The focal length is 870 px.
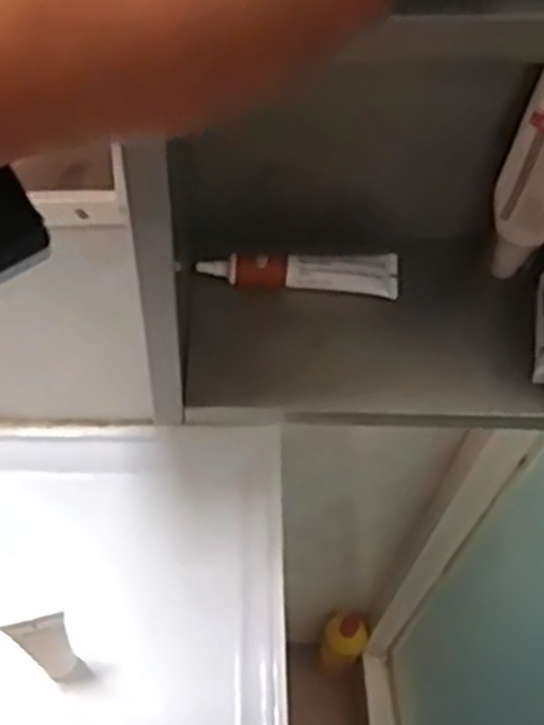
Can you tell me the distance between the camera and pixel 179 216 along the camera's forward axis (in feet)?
1.702

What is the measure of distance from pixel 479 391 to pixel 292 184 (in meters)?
0.159

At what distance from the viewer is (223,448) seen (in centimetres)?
75.1

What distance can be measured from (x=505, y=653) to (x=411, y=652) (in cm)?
36.3

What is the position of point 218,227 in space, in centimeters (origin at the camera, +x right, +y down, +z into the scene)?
(-3.3, -7.7, 53.1)

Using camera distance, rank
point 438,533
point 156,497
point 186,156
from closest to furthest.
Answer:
point 186,156 < point 156,497 < point 438,533

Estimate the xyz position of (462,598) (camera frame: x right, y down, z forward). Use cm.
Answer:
(20.2, 25.2, 92.6)

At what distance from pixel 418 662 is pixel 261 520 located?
0.548 m

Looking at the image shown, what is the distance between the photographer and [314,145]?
1.663 ft

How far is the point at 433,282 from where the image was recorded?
0.543 metres

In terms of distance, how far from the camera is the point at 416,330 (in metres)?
0.533

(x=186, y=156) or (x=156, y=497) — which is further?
(x=156, y=497)

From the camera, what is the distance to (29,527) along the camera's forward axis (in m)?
0.726

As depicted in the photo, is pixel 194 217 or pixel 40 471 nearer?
pixel 194 217

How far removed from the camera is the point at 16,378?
0.739 meters

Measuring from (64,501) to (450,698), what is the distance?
1.889 feet

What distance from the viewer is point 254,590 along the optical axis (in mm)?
682

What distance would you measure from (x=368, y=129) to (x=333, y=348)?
0.387ft

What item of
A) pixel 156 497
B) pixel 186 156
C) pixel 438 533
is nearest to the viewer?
pixel 186 156

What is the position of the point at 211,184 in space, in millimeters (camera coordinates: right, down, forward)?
(-36, -98, 512)

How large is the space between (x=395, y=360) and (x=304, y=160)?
0.123 m

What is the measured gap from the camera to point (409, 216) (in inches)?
21.02

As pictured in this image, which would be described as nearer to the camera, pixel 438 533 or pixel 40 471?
pixel 40 471
